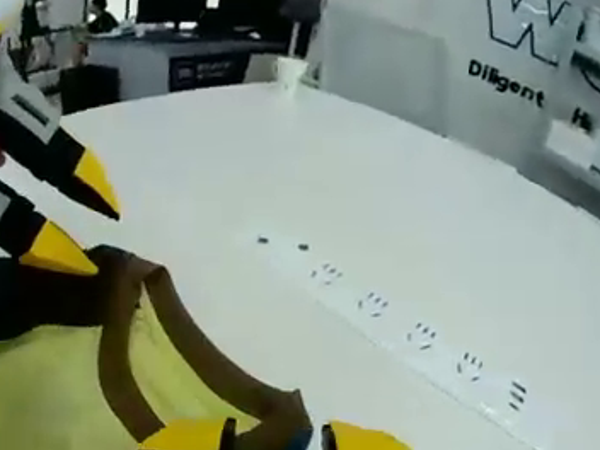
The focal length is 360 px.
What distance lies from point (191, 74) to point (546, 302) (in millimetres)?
2093

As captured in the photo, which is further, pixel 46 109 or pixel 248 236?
pixel 248 236

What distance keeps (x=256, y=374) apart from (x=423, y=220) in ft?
0.854

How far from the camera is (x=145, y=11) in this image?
84.70 inches

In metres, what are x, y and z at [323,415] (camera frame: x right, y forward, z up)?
(0.014, 0.170, -0.099)

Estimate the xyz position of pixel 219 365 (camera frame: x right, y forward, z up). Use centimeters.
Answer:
(-4.1, 17.3, -7.3)

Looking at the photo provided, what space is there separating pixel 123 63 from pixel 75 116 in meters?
1.882

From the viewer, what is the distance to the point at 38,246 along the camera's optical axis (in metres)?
0.144

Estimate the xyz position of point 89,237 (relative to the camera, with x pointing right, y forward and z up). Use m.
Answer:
(-0.168, 0.255, -0.008)

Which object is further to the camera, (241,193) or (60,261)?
(241,193)

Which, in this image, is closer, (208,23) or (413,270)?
(413,270)

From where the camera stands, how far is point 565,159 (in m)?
1.371

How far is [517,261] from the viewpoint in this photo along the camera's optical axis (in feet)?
1.128

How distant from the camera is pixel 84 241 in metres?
0.249

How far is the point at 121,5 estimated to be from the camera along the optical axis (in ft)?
14.209

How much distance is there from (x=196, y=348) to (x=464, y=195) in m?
0.418

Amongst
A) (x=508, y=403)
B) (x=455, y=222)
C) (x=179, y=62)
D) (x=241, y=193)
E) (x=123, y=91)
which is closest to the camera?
(x=508, y=403)

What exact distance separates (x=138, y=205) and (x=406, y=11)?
7.593 feet

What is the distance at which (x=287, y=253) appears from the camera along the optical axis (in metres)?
0.284

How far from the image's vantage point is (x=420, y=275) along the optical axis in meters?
0.289

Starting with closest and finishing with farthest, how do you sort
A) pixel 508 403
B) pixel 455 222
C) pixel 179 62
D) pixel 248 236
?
pixel 508 403 → pixel 248 236 → pixel 455 222 → pixel 179 62

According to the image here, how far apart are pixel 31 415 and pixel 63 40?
472.0 cm

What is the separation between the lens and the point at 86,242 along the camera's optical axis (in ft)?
0.815
